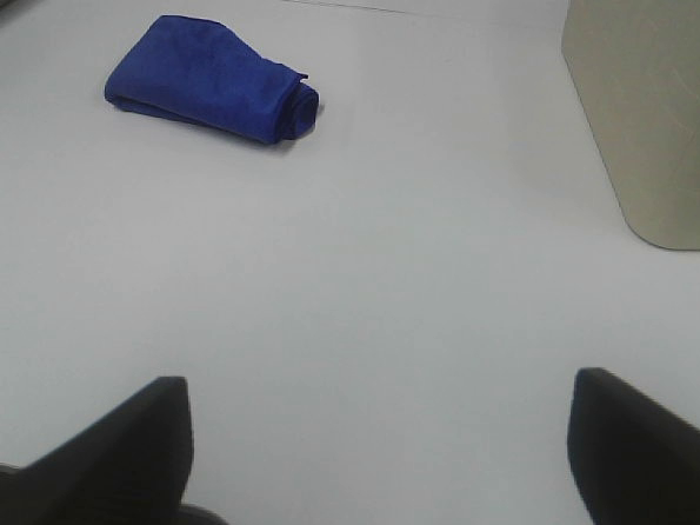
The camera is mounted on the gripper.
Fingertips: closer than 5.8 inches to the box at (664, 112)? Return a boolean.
false

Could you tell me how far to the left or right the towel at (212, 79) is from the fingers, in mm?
left 126

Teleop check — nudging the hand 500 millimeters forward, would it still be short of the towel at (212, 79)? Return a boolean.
false

